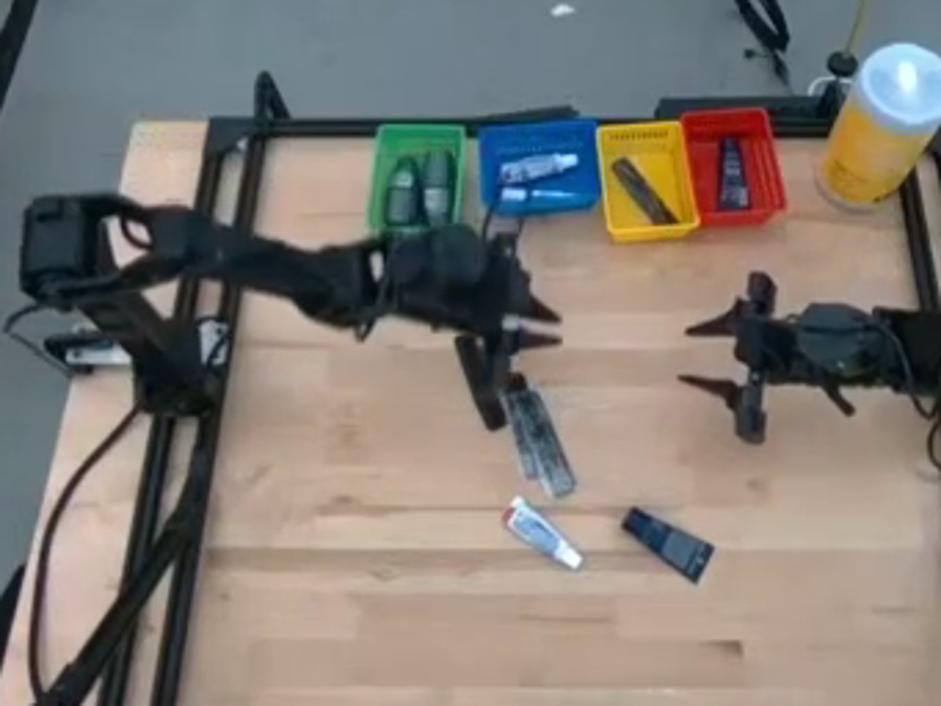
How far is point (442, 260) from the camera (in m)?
0.820
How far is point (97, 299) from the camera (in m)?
0.702
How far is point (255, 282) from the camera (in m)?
0.780
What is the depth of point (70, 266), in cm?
67.8
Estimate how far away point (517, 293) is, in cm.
87.4
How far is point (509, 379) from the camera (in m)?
0.892
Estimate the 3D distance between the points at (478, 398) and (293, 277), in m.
0.235
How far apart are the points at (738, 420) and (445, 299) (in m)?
0.320
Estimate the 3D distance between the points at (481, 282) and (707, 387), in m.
0.264
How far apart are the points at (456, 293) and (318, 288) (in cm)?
14.6
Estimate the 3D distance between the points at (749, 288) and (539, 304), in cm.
22.8
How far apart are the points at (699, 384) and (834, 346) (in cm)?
17.3
